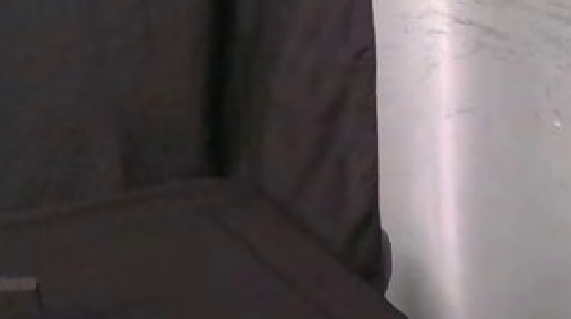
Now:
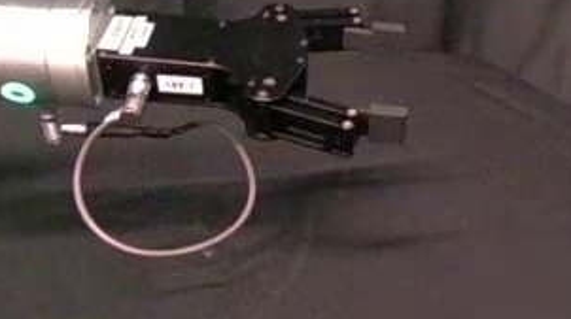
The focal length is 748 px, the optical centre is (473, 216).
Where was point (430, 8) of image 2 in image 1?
[192, 132]
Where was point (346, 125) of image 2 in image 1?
out of view
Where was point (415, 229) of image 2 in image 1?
out of view
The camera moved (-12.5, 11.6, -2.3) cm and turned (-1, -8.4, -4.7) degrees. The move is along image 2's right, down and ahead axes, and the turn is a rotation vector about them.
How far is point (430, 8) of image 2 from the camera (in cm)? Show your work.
Match in image 1: (192, 132)
Lens distortion: small
With the camera's turn undone = (192, 132) rotated by (1, 8.4, 4.7) degrees = (319, 105)
Parallax in x = 319 - 430 = -111 px
Pixels from centre = 319 - 473 = -154 px
Depth = (focal length · move right - pixels from centre · move ahead) / parallax = (748 · (-12.5) - (-154) · (-2.3)) / (-111) = (-9350 - 354.2) / (-111) = -9704.2 / (-111) = 87.4 cm
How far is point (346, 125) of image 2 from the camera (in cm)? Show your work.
Match in image 1: out of view, so can't triangulate
Depth ≈ 35.3 cm
